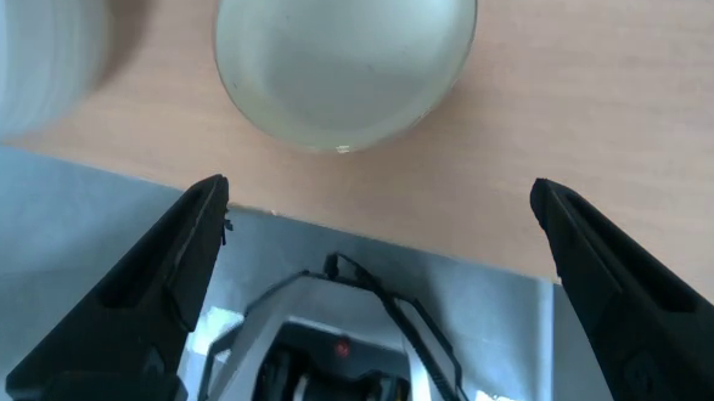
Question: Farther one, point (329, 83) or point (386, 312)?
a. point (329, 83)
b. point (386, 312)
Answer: b

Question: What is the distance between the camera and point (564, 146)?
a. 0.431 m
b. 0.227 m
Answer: b

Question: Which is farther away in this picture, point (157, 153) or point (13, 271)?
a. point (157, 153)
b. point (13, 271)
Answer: b

